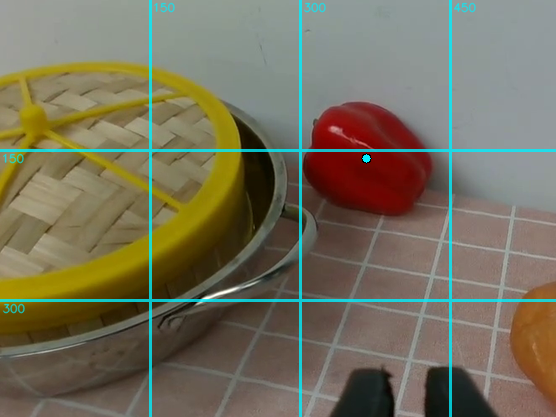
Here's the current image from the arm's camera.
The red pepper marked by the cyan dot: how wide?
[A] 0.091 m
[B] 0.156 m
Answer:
A
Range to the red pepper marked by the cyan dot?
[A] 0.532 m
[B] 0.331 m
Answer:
A
